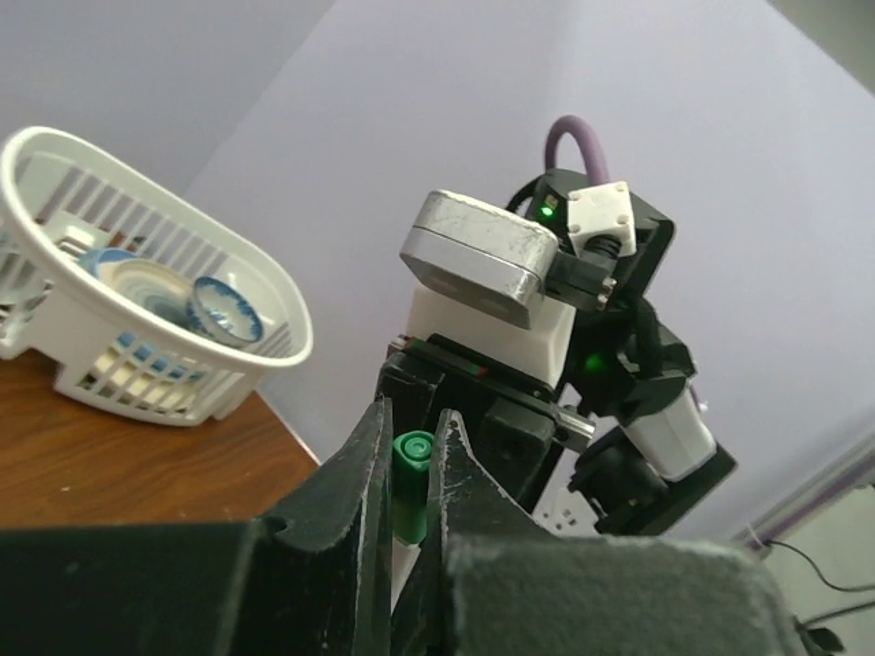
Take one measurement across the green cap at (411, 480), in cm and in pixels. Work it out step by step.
Actual span: about 2.6 cm
Endpoints: (409, 544), (413, 431)
Span in the image = sqrt((413 - 409)^2 + (544 - 431)^2) = 113 px
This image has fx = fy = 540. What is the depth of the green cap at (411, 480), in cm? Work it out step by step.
Distance = focal length * actual span / span in the image = 540 * 2.6 / 113 = 12.4 cm
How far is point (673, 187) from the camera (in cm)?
72.0
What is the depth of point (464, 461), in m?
0.102
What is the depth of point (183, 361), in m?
0.574
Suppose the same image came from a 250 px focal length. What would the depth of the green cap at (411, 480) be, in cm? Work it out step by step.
Distance = focal length * actual span / span in the image = 250 * 2.6 / 113 = 5.8 cm
